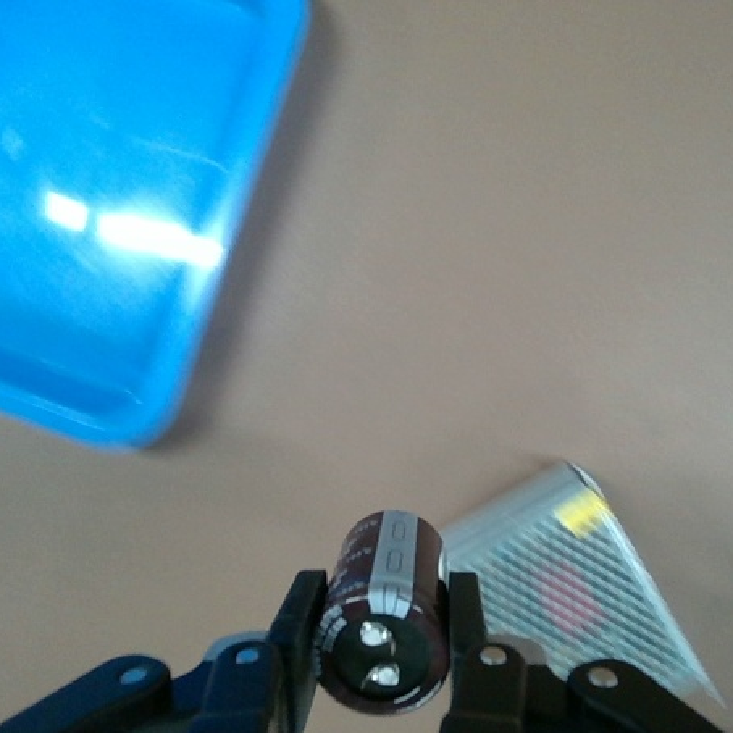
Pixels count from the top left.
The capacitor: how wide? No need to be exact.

Around 3 centimetres, I'd say.

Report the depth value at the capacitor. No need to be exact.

It's 13 centimetres away.

